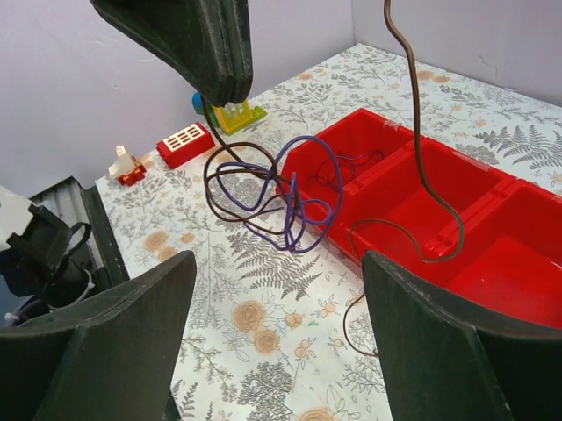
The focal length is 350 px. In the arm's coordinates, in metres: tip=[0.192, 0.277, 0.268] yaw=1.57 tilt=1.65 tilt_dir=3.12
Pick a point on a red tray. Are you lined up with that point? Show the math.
Red tray: pixel (506, 269)
Spot straight below the gripper: (336, 417)
Error right in the image: about 0.207 m
Error up in the image: about 0.136 m
Image right, in the arm's axes = (cos(yaw), sin(yaw)) = (cos(1.57), sin(1.57)) = (0.001, 1.000)
Image up, in the arm's axes = (-sin(yaw), cos(yaw)) = (-1.000, 0.001)
Move = error right * image right + error up * image up = 0.207 * (0.001, 1.000) + 0.136 * (-1.000, 0.001) = (-0.136, 0.207) m
New position = tip + move = (0.192, 0.277) + (-0.136, 0.207) = (0.056, 0.484) m
Length of the move = sqrt((-0.136)^2 + 0.207^2) = 0.248 m
Lined up (within 0.02 m)? 0.248 >= 0.02, so no
